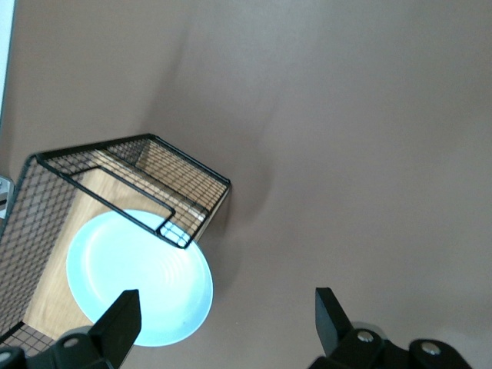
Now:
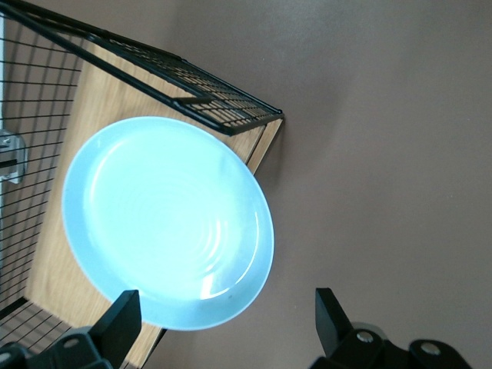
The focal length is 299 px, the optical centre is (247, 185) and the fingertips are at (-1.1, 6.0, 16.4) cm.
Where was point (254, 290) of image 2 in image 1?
[201, 318]
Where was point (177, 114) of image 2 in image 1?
[153, 205]
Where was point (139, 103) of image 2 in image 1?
[127, 195]
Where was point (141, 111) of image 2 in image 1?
[127, 200]
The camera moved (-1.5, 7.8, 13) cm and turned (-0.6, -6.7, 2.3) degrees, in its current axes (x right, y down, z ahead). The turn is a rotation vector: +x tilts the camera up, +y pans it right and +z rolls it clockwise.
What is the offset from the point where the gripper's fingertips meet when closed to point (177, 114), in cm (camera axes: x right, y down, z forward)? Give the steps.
Match in image 1: (153, 205)
Lens distortion: small
Corrected for the turn = (153, 205) rotated by (0.6, 6.7, -2.3) degrees = (191, 204)
Disparity in y = 204 - 114 = 90 px
Pixels from centre = 204 - 185 = 19 px
Depth = (focal length × move down - pixels from centre × move ahead) / disparity = (299 × 7.8 - 19 × 13) / 90 = (2332.2 - 247) / 90 = 2085.2 / 90 = 23.2 cm
Right of the camera = (x - centre x) × depth / focal length = (177 - 247) × 23.2 / 299 = -5.4 cm
Down from the camera = (y - centre y) × depth / focal length = (114 - 185) × 23.2 / 299 = -5.5 cm
Offset = (right, down, depth) - fingertips = (-5.4, -5.5, 23.2) - (-1.1, 6.0, 16.4) = (-4.3, -11.5, 6.8) cm
Between the fingers? no
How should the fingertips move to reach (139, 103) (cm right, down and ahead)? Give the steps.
Match in image 1: (127, 195)
Lens distortion: small
Corrected for the turn = (127, 195) rotated by (0.6, 6.7, -2.3) degrees = (166, 195)
Disparity in y = 195 - 103 = 92 px
Pixels from centre = 195 - 185 = 10 px
Depth = (focal length × move down - pixels from centre × move ahead) / disparity = (299 × 7.8 - 10 × 13) / 92 = (2332.2 - 130) / 92 = 2202.2 / 92 = 23.9 cm
Right of the camera = (x - centre x) × depth / focal length = (139 - 247) × 23.9 / 299 = -8.6 cm
Down from the camera = (y - centre y) × depth / focal length = (103 - 185) × 23.9 / 299 = -6.6 cm
Offset = (right, down, depth) - fingertips = (-8.6, -6.6, 23.9) - (-1.1, 6.0, 16.4) = (-7.5, -12.6, 7.5) cm
Between the fingers? no
